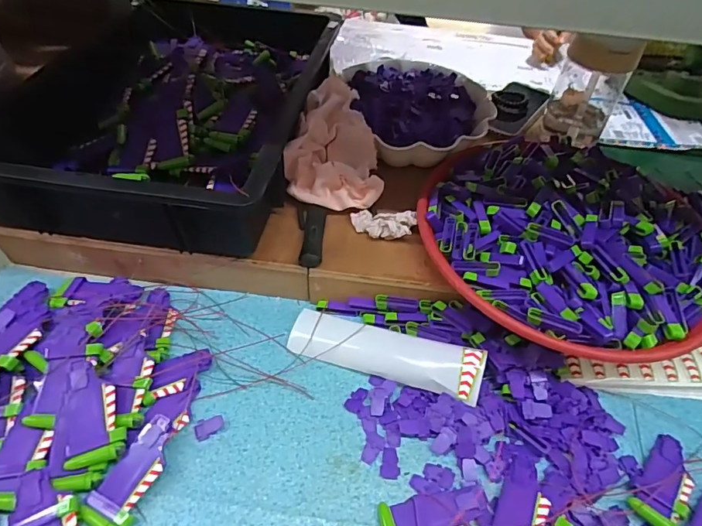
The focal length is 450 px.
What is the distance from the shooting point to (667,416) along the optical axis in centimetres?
43.4

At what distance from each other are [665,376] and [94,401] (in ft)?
1.768

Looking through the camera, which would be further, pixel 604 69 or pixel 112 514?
pixel 604 69

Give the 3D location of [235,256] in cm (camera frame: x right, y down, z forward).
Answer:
(-11.9, -0.7, 46.6)

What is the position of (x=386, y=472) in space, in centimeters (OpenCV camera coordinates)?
(3.1, 18.4, 39.1)

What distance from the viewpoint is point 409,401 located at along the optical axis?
1.402ft

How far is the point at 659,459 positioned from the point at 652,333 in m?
0.117

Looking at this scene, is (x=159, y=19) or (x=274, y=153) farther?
(x=159, y=19)

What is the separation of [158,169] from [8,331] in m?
0.224

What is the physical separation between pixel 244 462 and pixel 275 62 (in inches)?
21.28

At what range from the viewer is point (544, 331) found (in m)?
0.400

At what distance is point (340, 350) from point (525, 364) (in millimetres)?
183

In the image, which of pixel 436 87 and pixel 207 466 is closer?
pixel 207 466

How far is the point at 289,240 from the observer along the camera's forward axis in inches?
19.02

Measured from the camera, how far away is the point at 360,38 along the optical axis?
96.5cm

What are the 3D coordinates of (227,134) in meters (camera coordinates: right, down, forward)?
(-0.149, -0.156, 0.544)

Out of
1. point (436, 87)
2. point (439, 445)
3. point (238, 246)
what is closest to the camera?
point (439, 445)

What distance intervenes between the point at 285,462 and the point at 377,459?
0.265ft

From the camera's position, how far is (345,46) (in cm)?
89.2

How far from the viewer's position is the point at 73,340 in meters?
0.423

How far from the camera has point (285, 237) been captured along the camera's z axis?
1.598 feet

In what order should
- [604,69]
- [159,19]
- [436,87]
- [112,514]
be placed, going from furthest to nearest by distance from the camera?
[159,19] > [436,87] > [604,69] > [112,514]

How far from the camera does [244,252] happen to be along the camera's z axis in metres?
0.462
